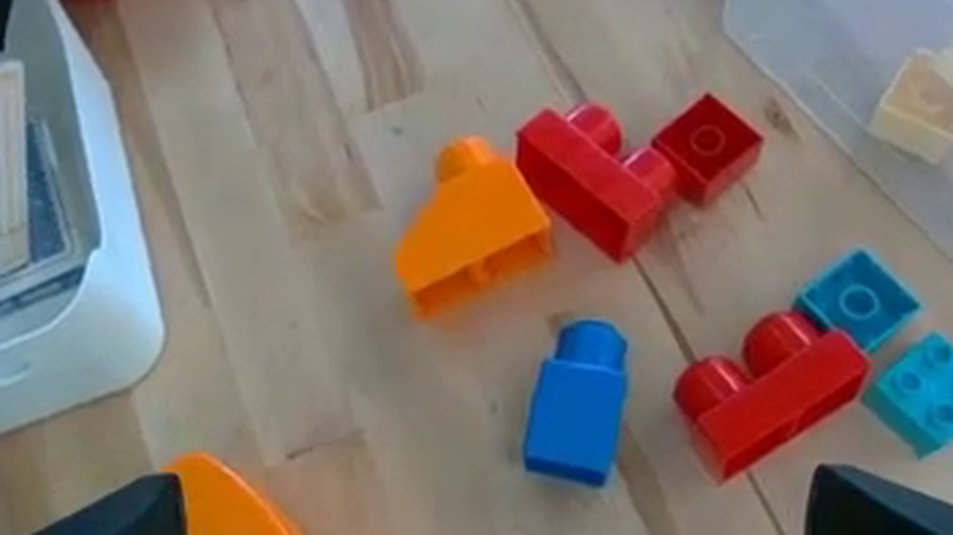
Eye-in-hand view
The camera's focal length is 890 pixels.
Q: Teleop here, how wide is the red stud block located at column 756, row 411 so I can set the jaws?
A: ~40 mm
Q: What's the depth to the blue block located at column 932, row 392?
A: ~320 mm
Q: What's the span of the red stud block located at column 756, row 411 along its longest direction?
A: ~67 mm
